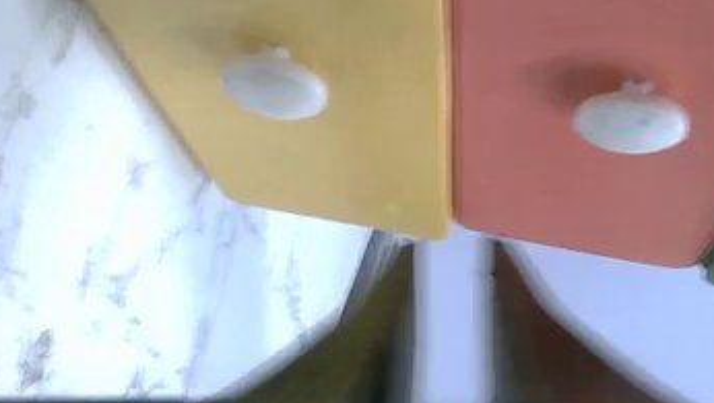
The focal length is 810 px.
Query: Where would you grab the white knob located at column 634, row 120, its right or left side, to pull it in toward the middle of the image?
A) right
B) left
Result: B
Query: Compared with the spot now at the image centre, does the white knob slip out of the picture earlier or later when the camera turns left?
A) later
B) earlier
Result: B
